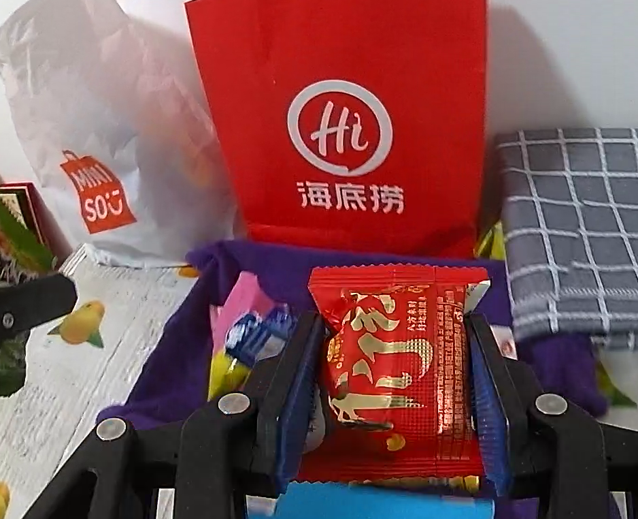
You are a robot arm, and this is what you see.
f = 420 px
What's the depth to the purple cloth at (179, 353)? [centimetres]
35
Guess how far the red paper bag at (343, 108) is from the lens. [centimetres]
30
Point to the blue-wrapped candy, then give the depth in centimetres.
(255, 333), 28 centimetres
